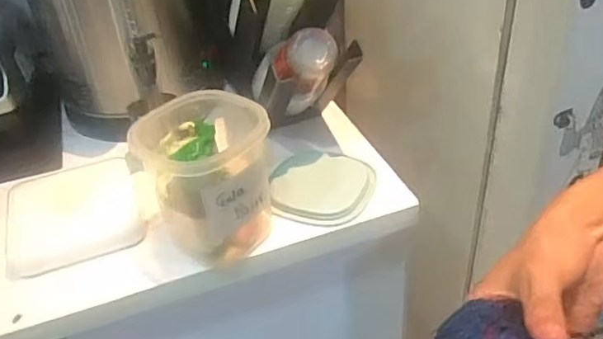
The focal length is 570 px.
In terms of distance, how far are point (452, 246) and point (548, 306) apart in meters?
0.75

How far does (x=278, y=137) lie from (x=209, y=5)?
0.808 feet

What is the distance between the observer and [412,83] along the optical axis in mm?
994

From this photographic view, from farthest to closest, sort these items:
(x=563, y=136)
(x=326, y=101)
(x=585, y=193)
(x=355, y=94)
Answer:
(x=355, y=94) > (x=326, y=101) > (x=563, y=136) > (x=585, y=193)

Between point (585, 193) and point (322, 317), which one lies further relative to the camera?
point (322, 317)

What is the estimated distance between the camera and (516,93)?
73.1cm

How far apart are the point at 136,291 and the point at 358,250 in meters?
0.28

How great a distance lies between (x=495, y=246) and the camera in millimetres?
870

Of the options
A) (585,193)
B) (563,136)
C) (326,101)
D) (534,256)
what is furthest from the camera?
(326,101)

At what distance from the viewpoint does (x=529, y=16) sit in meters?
0.66

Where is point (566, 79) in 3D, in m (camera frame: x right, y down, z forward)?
(0.331, -0.113, 0.727)

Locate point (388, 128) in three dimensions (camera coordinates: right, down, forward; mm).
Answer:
(152, -73, 1006)

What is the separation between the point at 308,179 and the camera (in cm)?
76.3

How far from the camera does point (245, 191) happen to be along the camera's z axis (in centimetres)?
62.1

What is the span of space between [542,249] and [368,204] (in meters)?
0.36

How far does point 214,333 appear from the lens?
0.79 m

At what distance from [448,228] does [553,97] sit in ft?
1.19

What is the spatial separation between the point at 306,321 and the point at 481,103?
1.551ft

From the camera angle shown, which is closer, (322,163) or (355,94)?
(322,163)

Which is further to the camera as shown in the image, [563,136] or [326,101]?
[326,101]

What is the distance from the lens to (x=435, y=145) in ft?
3.34

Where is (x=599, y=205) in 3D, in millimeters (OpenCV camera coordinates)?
(200, 24, 393)

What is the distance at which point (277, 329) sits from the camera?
2.747 feet
